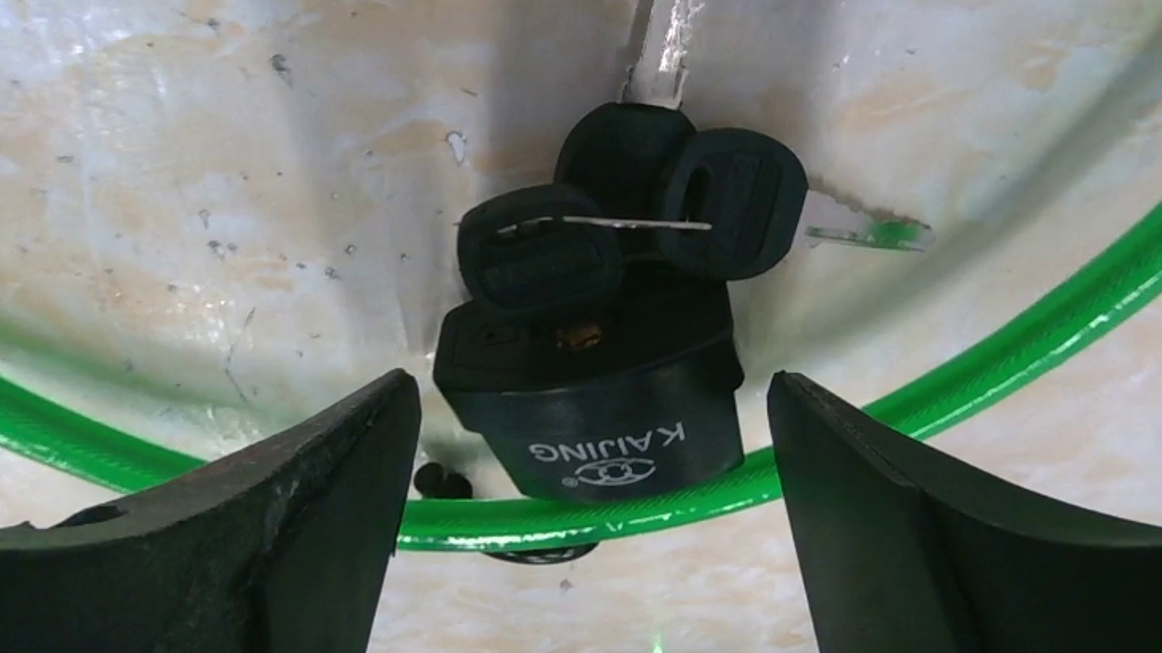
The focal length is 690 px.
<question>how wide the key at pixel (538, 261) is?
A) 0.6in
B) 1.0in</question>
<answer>B</answer>
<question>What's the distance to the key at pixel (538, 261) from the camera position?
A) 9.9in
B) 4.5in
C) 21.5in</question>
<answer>B</answer>
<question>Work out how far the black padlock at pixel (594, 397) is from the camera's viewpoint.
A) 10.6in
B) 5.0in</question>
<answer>B</answer>
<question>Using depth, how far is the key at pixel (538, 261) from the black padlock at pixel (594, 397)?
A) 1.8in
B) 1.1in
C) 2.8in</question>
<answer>B</answer>
